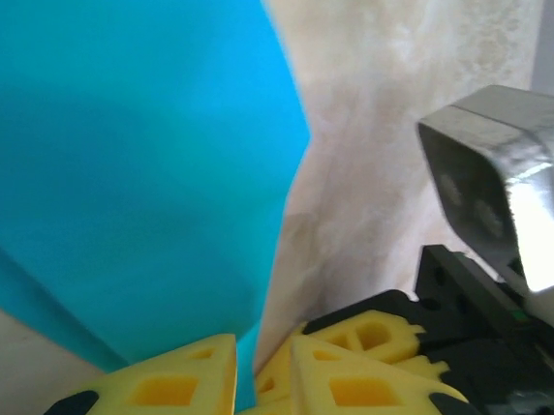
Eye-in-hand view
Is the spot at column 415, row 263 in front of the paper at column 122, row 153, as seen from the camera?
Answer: no
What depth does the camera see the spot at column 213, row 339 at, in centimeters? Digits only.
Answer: 8.4
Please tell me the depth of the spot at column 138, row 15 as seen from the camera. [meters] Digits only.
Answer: 0.071
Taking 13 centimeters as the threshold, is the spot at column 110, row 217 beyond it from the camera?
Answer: no
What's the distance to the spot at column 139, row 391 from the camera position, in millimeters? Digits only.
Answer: 66
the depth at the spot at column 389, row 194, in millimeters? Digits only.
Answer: 185
